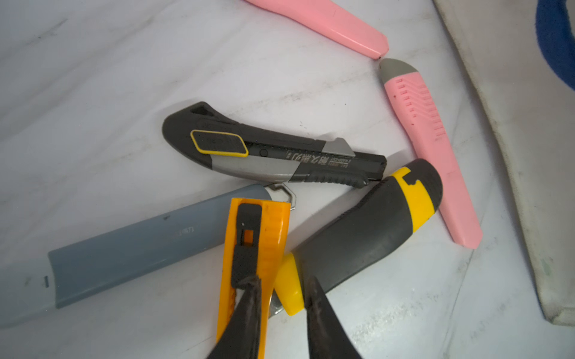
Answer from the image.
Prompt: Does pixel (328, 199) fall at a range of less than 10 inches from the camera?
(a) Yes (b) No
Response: (a) Yes

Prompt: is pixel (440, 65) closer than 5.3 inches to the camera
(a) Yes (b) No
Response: (b) No

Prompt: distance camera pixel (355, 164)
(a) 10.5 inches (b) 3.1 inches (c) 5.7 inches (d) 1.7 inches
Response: (c) 5.7 inches

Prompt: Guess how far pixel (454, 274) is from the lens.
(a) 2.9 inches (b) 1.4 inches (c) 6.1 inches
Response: (c) 6.1 inches

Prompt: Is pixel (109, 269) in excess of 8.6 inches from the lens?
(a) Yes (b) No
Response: (b) No

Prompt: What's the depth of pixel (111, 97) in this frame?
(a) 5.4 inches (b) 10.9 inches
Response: (a) 5.4 inches

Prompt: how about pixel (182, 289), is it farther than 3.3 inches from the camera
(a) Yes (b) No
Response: (a) Yes

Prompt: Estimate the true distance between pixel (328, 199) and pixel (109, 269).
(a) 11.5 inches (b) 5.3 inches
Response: (b) 5.3 inches

